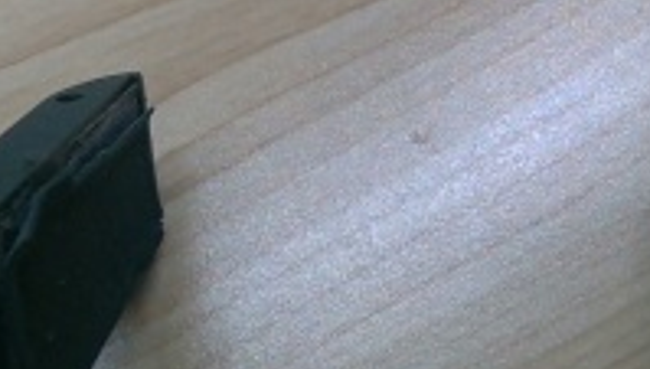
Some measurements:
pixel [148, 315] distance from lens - 4.1 inches
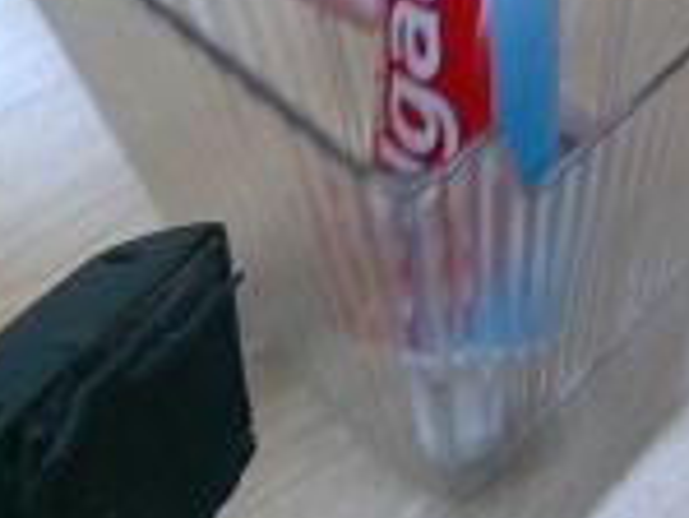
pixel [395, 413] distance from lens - 7.2 inches
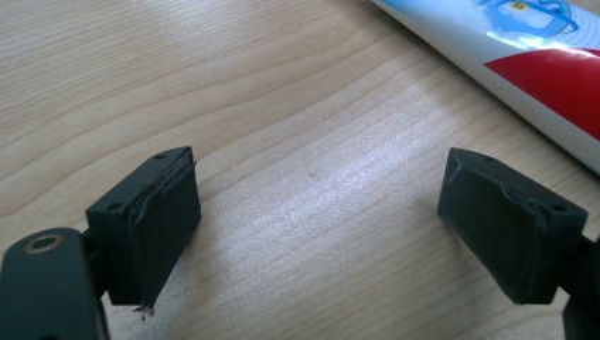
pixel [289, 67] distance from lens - 5.1 inches
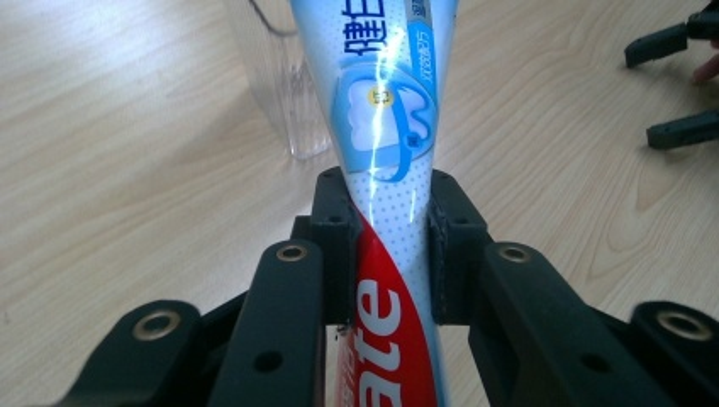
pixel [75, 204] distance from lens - 8.8 inches
